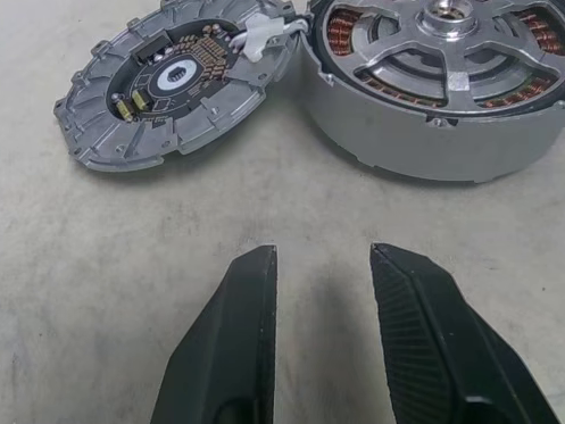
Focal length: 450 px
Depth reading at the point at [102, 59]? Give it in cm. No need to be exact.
15
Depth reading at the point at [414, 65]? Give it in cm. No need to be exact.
12
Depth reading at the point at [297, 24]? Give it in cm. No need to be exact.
12
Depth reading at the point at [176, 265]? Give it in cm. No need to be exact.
11
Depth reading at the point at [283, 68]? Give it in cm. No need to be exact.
12
